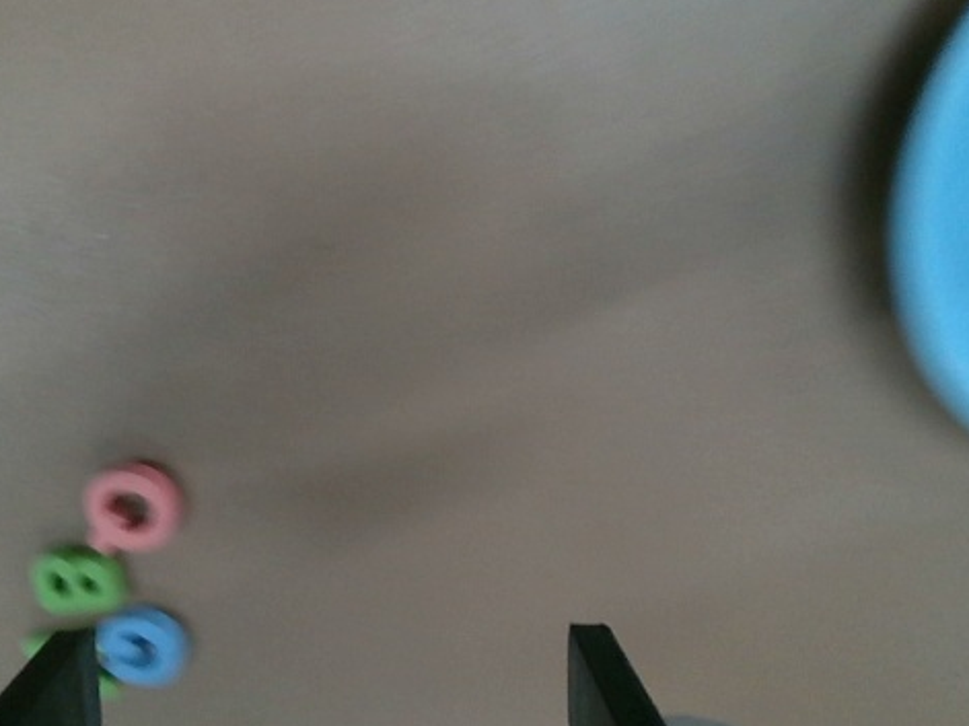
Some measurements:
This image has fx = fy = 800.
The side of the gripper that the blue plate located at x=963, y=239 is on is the right.
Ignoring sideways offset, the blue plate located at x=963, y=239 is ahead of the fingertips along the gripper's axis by 8.2 centimetres.
